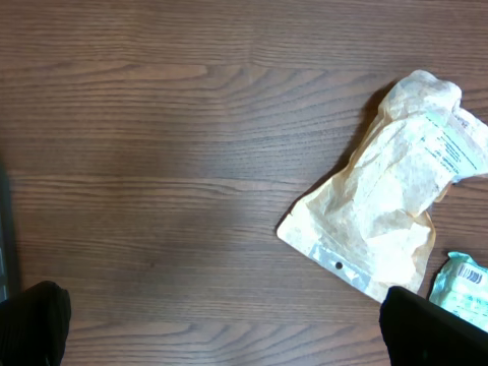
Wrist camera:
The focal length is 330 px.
[INFO] the beige pouch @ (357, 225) distance from fingertips: 27.3 cm
